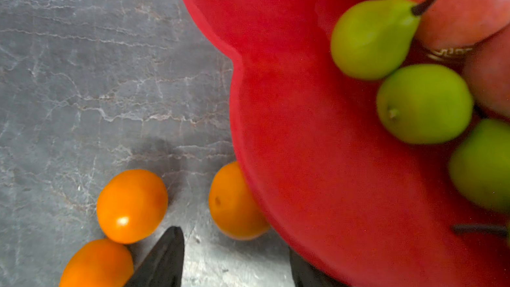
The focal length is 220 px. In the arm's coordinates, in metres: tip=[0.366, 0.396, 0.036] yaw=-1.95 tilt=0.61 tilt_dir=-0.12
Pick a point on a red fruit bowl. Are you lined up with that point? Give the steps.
Red fruit bowl: at (268, 93)
Going straight down, the gripper lands at: (237, 237)
Error right in the image ~ 0.014 m
Error up in the image ~ 0.055 m
Image right, in the arm's axes = (cos(yaw), sin(yaw)) = (cos(-1.95), sin(-1.95)) = (-0.370, -0.929)
Image up, in the arm's axes = (-sin(yaw), cos(yaw)) = (0.929, -0.370)
Move = error right * image right + error up * image up = 0.014 * (-0.370, -0.929) + 0.055 * (0.929, -0.370) = (0.046, -0.033) m
New position = tip + move = (0.366, 0.396) + (0.046, -0.033) = (0.412, 0.363) m
Distance to move = sqrt(0.046**2 + (-0.033)**2) = 0.057 m
Lined up (within 0.02 m)? 0.057 >= 0.02, so no
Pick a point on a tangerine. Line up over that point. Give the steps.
Tangerine: at (234, 201)
Going straight down, the gripper lands at: (237, 237)
Error right in the image ~ -0.001 m
Error up in the image ~ 0.014 m
Image right, in the arm's axes = (cos(yaw), sin(yaw)) = (cos(-1.95), sin(-1.95)) = (-0.370, -0.929)
Image up, in the arm's axes = (-sin(yaw), cos(yaw)) = (0.929, -0.370)
Move = error right * image right + error up * image up = -0.001 * (-0.370, -0.929) + 0.014 * (0.929, -0.370) = (0.013, -0.004) m
New position = tip + move = (0.366, 0.396) + (0.013, -0.004) = (0.379, 0.392) m
Distance to move = sqrt(0.013**2 + (-0.004)**2) = 0.014 m
Lined up before the move (within 0.02 m)? 0.014 < 0.02, so yes
